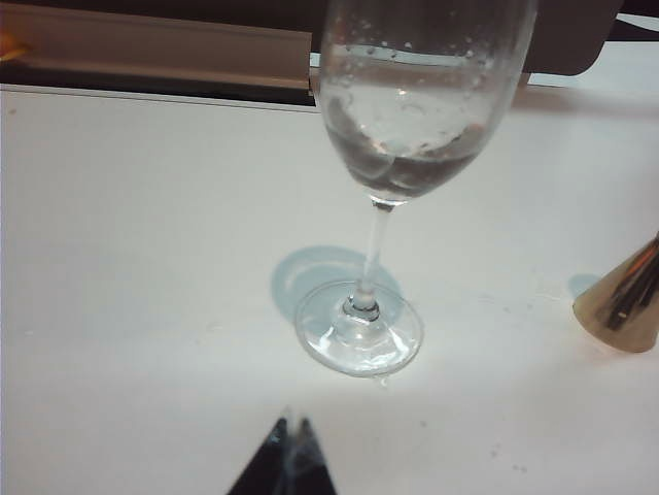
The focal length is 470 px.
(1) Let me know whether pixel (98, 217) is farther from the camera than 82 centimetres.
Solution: No
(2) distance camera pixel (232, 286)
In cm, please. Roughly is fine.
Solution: 29
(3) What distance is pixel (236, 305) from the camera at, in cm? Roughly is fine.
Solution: 28
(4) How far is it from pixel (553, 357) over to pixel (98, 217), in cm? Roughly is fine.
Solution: 31
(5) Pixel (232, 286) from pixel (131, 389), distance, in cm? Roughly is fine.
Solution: 9
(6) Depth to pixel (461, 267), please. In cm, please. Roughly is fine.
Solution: 34
